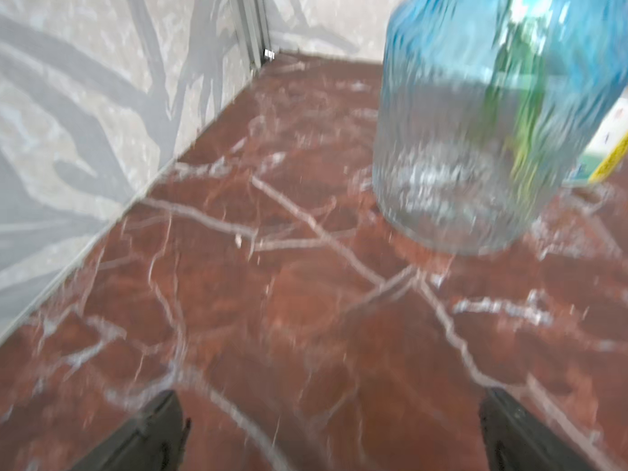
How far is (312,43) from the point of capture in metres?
0.426

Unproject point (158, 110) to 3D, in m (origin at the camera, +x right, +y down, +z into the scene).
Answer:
(-0.165, -0.126, 0.336)

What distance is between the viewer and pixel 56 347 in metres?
0.185

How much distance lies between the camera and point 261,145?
0.289 metres

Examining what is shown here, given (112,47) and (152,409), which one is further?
(112,47)

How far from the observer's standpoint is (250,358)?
6.74 inches

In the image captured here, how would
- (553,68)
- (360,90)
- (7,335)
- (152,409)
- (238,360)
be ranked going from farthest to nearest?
(360,90)
(7,335)
(238,360)
(553,68)
(152,409)

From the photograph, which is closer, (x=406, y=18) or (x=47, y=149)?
(x=406, y=18)

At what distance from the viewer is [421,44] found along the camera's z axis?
136 millimetres

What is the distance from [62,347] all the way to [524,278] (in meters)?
0.281

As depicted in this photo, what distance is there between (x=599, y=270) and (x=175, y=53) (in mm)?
422

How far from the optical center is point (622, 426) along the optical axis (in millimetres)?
137

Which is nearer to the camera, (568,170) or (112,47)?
(568,170)

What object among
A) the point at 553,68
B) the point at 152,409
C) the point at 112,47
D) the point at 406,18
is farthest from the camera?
the point at 112,47

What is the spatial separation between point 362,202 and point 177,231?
0.462 ft

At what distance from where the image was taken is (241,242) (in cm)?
22.1

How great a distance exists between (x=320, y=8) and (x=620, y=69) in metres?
0.365

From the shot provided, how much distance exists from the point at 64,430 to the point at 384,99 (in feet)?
0.767

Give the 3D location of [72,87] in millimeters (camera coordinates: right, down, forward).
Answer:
(-194, -112, 256)

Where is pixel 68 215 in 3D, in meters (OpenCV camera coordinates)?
(-0.211, -0.016, 0.275)

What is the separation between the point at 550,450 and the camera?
6.5cm

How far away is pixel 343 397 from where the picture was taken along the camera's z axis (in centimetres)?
15.6

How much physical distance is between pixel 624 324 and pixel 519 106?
0.140 metres
